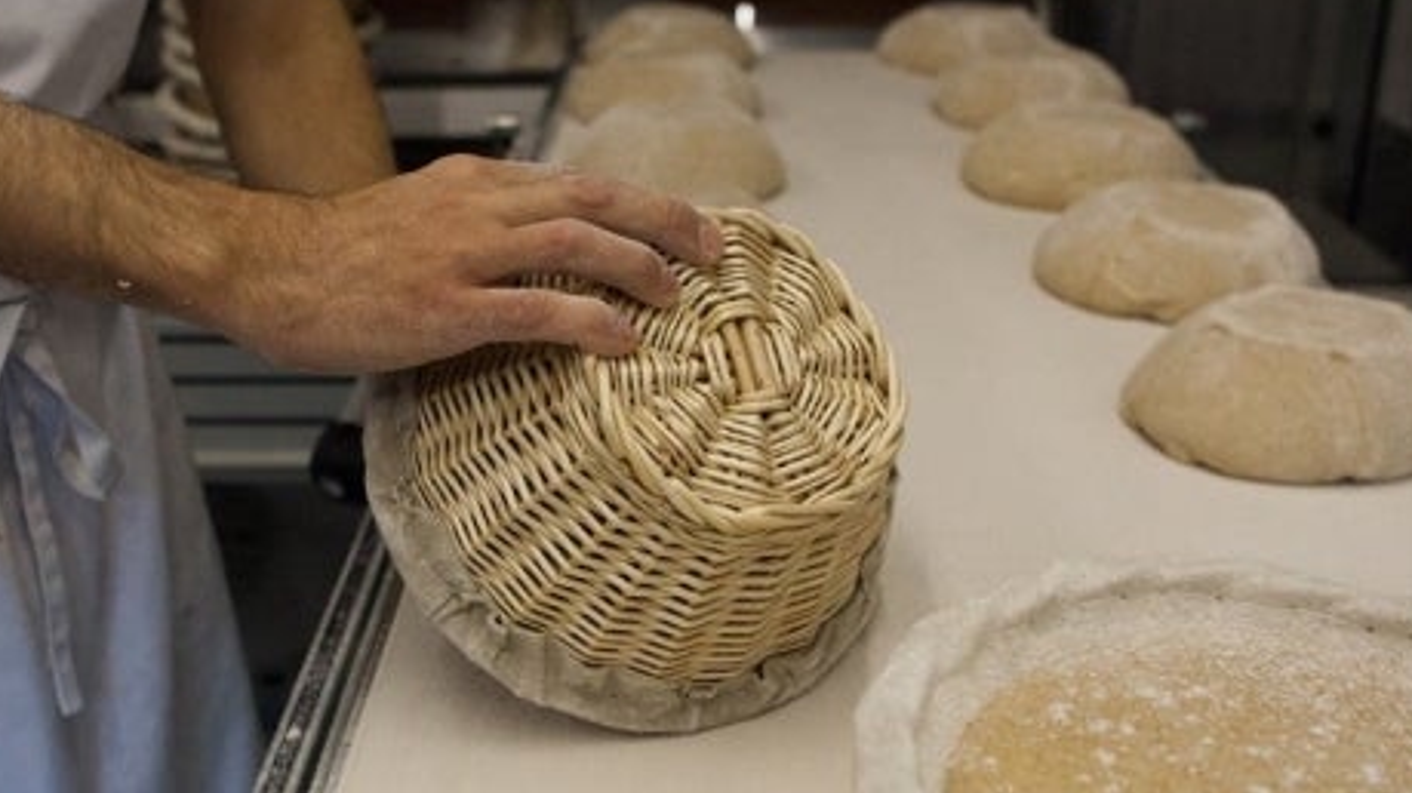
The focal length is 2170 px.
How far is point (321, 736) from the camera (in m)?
0.792
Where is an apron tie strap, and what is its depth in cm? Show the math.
Position in the image: (35, 447)
Edge pixels: (1, 278), (81, 708)
Apparent size = sqrt((81 - 1)^2 + (708 - 278)^2) = 437 px
Actual size ≈ 17.4 cm
Distance = focal length * actual size / apparent size = 2170 * 17.4 / 437 = 86.4 cm
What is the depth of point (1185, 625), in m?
0.699
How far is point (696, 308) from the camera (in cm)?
75.8
